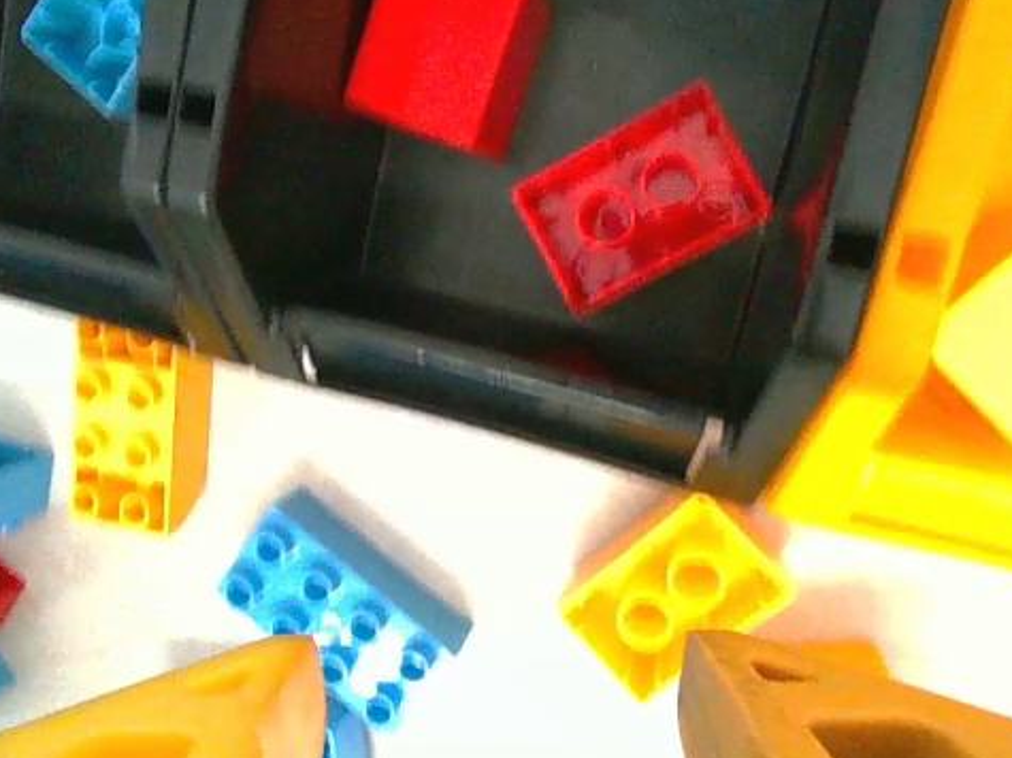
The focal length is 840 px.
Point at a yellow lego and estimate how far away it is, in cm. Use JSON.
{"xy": [676, 592], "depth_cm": 19.7}
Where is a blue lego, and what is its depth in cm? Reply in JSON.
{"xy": [86, 20], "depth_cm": 22.0}
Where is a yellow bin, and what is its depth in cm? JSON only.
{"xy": [1006, 107], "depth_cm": 11.8}
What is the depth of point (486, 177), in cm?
21.3
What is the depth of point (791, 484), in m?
0.164
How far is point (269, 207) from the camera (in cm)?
16.8
